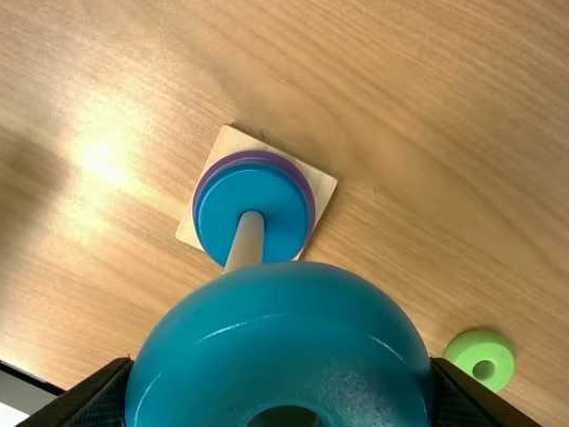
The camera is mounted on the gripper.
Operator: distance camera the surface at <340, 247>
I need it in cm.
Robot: ~30.6 cm.
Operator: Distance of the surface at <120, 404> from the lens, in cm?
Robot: ~8.2 cm.
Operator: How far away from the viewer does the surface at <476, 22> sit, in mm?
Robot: ~272 mm.
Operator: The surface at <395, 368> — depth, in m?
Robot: ~0.073 m.
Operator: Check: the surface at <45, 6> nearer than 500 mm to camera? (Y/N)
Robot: Y.
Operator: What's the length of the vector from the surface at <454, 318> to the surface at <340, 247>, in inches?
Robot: ~4.3 in.
